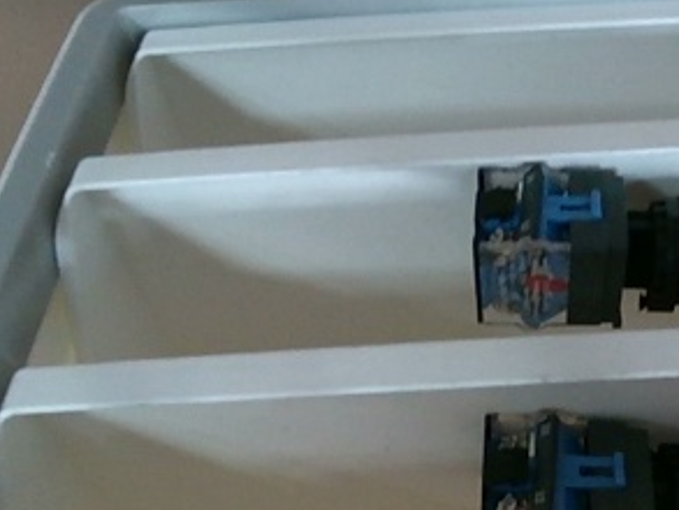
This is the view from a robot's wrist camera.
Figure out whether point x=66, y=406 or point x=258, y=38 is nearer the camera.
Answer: point x=66, y=406
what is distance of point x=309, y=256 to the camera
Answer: roughly 10.2 in
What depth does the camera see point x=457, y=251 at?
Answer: roughly 9.9 in
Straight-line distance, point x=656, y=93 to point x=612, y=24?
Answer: roughly 1.1 in
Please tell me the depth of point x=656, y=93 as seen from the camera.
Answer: roughly 11.1 in
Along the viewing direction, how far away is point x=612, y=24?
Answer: roughly 10.8 in
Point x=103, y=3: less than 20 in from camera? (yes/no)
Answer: yes
